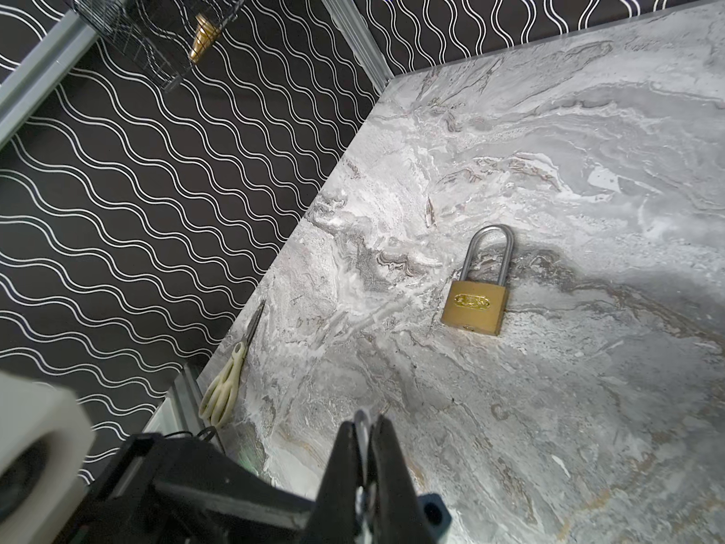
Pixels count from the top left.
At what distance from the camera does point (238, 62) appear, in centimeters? 53.2 centimetres
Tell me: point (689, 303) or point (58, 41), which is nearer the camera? point (689, 303)
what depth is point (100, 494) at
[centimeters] 11.8 centimetres
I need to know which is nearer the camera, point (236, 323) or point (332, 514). point (332, 514)
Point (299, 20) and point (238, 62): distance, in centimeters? 15.7 centimetres
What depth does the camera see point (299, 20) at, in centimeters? 58.1 centimetres
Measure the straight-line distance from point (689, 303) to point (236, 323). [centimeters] 59.7 centimetres
